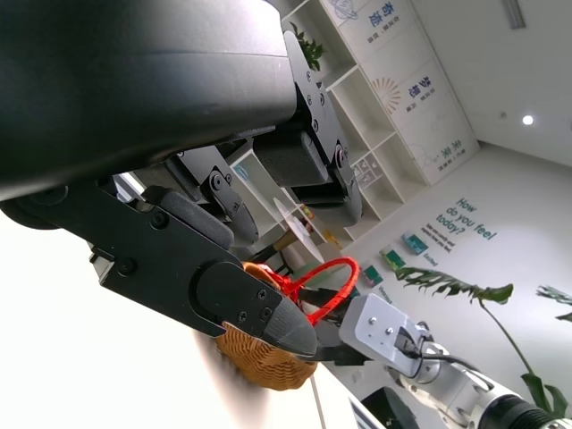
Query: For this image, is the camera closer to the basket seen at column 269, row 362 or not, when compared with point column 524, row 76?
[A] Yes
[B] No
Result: [A] Yes
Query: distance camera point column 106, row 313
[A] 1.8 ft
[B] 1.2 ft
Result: [B] 1.2 ft
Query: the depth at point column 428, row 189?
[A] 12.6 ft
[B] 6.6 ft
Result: [A] 12.6 ft
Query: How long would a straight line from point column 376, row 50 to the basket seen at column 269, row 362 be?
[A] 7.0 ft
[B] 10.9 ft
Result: [B] 10.9 ft
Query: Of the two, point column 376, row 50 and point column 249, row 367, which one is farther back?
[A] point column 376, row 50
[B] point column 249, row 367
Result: [A] point column 376, row 50
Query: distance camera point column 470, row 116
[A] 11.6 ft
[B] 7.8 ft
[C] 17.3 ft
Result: [A] 11.6 ft
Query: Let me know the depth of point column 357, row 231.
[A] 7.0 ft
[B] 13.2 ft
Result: [B] 13.2 ft
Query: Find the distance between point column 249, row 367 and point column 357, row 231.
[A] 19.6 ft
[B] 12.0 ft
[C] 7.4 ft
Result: [B] 12.0 ft
